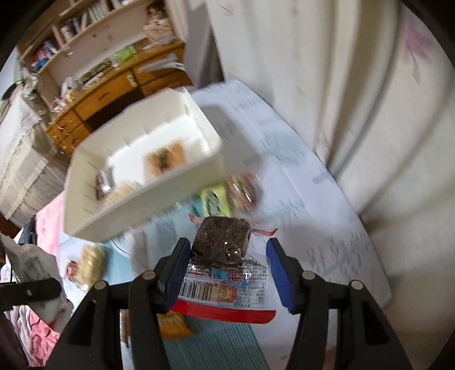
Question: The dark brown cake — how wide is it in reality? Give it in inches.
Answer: The dark brown cake has a width of 1.5 inches.

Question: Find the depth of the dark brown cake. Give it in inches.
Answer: From the viewpoint of this photo, the dark brown cake is 4.4 inches away.

